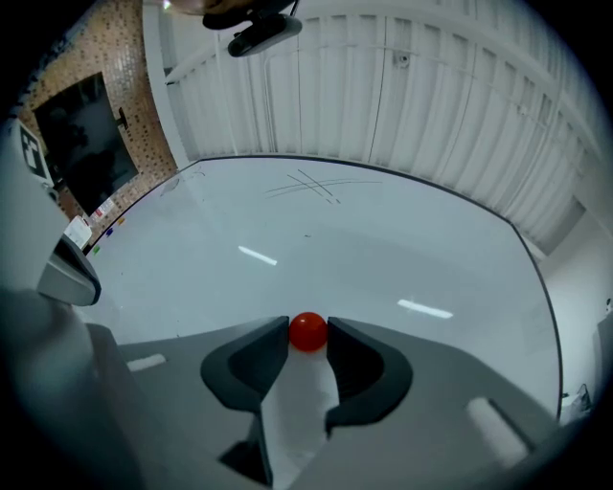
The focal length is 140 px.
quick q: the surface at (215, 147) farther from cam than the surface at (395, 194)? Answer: yes
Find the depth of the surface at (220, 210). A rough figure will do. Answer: 22cm
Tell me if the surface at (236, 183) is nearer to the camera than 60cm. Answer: yes
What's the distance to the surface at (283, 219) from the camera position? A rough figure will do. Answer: 20cm
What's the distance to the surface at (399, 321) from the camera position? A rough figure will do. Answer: 10cm
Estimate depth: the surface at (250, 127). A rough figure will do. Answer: 142cm
